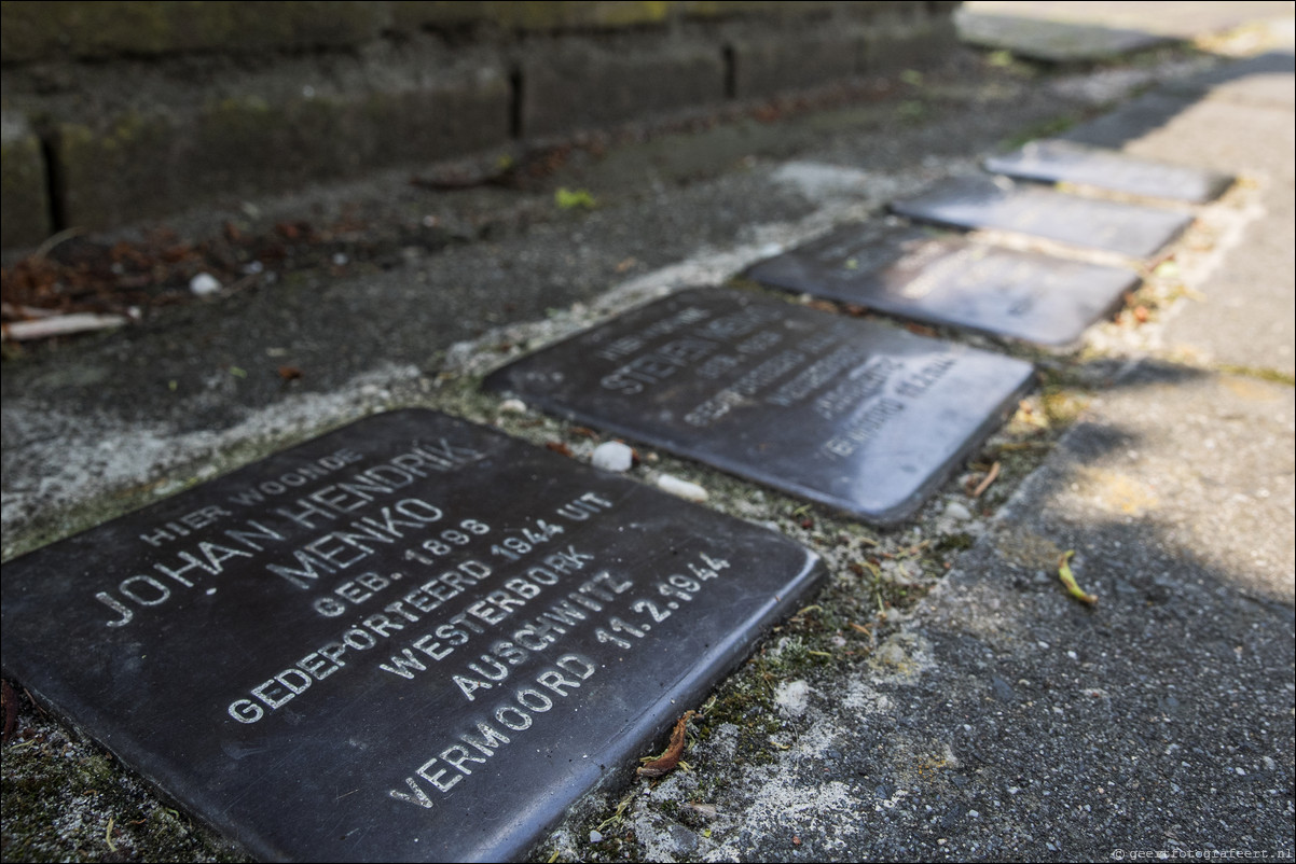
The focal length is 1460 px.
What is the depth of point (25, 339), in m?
0.334
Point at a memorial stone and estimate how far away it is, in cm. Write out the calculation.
Pixel: (782, 394)
Opposite edges: (498, 371), (995, 421)
Size in the image = √((995 - 498)² + (421 - 371)²) = 500 px
Real size ≈ 11.0 cm
Distance from the camera = focal length × real size / size in the image = 1460 × 11.0 / 500 = 32.1 cm
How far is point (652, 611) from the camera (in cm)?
25.3
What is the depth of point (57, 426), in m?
0.306
